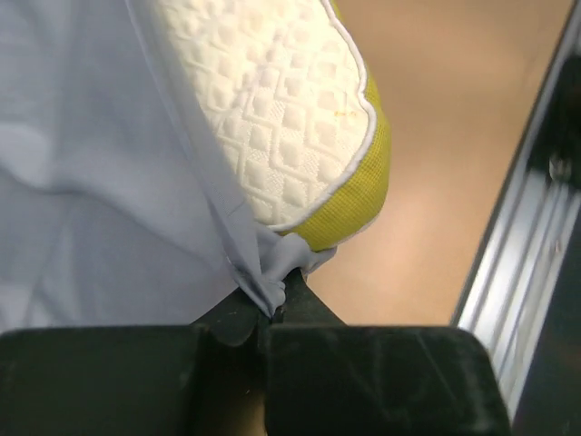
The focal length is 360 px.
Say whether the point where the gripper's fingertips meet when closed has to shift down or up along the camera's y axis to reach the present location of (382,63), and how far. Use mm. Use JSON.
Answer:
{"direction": "up", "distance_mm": 237}

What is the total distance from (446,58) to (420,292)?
335 mm

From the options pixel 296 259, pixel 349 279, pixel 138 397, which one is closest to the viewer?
pixel 138 397

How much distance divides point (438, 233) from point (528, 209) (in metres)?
0.131

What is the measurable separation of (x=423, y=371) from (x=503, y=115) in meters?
0.558

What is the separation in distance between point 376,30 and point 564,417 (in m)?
0.533

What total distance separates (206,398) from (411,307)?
1.305 feet

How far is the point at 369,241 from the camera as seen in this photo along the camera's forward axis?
1.377 ft

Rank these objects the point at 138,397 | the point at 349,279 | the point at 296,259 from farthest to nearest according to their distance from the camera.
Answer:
the point at 349,279 > the point at 296,259 > the point at 138,397

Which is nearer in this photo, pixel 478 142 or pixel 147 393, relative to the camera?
pixel 147 393

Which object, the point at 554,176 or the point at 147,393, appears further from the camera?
the point at 554,176

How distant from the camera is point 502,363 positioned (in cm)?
39.8

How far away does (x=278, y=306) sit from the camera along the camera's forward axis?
91 mm

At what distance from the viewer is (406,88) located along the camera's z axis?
0.480 metres

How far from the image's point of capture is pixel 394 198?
0.437 metres

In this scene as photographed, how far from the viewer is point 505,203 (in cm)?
45.1

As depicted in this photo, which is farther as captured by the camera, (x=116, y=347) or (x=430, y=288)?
(x=430, y=288)

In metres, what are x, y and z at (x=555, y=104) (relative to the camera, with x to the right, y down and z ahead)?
(0.367, -0.166, 0.492)

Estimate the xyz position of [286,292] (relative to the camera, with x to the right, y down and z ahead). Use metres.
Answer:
(-0.002, 0.019, 0.100)

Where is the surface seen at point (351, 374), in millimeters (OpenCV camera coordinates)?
(5, 13, 31)

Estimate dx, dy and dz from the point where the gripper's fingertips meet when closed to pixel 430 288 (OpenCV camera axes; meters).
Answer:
(0.166, 0.060, 0.263)

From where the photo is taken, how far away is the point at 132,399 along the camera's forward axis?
0.030 meters

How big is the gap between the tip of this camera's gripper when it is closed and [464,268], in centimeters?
34.7

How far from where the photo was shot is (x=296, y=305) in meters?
0.091

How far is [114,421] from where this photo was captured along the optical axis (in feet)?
0.096

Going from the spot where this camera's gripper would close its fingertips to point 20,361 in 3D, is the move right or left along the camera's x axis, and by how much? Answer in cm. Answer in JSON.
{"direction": "left", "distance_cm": 1.9}

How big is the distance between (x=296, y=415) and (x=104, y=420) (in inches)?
0.63
